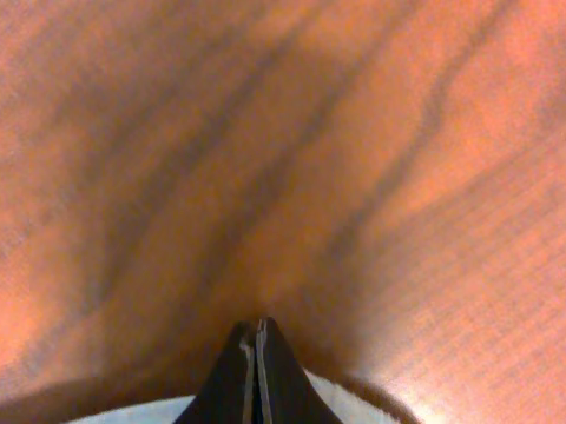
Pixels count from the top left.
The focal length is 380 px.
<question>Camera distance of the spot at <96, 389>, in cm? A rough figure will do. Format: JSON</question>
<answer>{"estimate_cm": 9}</answer>
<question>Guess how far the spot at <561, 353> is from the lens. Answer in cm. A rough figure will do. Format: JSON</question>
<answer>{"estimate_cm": 10}</answer>
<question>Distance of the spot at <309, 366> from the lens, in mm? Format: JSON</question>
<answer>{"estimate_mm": 98}</answer>
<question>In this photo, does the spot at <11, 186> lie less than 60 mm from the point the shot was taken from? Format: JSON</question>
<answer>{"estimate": false}</answer>
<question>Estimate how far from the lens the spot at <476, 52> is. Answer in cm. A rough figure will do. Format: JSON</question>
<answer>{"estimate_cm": 10}</answer>
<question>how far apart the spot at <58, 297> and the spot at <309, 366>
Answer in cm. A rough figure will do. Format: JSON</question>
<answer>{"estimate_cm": 7}</answer>
